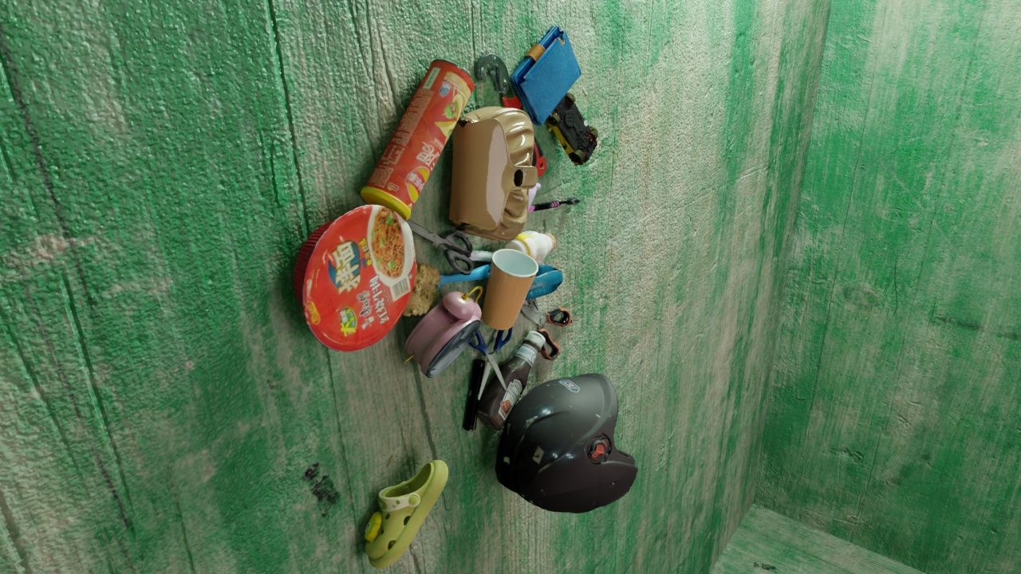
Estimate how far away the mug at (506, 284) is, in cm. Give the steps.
Opposite edges: (520, 251), (488, 325)
Physical size: about 13.6 cm
Size in pixels = sqrt((520 - 488)^2 + (325 - 251)^2) = 81 px
Focal length: about 730 px
Distance from the camera = focal length * physical size / size in pixels = 730 * 13.6 / 81 = 122.6 cm
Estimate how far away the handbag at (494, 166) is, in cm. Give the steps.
Opposite edges: (497, 106), (491, 239)
Physical size: about 20.3 cm
Size in pixels = sqrt((497 - 491)^2 + (239 - 106)^2) = 133 px
Distance from the camera = focal length * physical size / size in pixels = 730 * 20.3 / 133 = 111.4 cm
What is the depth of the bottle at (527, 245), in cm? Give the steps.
Opposite edges: (506, 242), (544, 260)
Physical size: about 7.4 cm
Size in pixels = sqrt((544 - 506)^2 + (260 - 242)^2) = 42 px
Distance from the camera = focal length * physical size / size in pixels = 730 * 7.4 / 42 = 128.6 cm
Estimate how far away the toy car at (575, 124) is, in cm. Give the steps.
Opposite edges: (556, 107), (591, 156)
Physical size: about 10.8 cm
Size in pixels = sqrt((591 - 556)^2 + (156 - 107)^2) = 60 px
Distance from the camera = focal length * physical size / size in pixels = 730 * 10.8 / 60 = 131.4 cm
